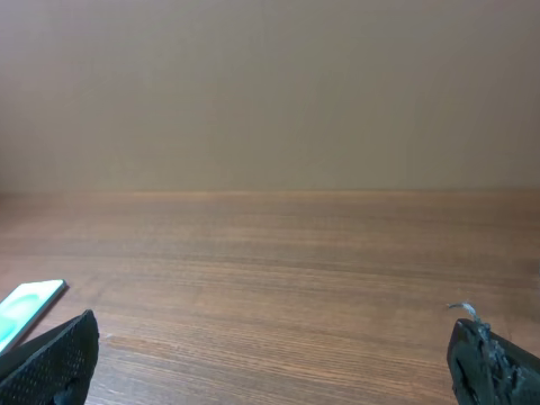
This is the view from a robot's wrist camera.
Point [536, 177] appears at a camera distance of 53.4 cm.
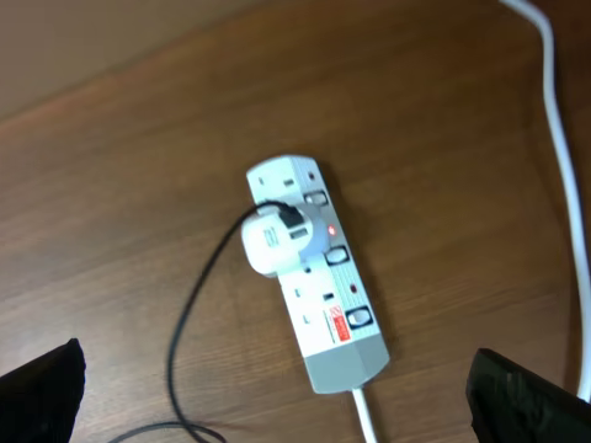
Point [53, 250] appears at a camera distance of 41.0 cm.
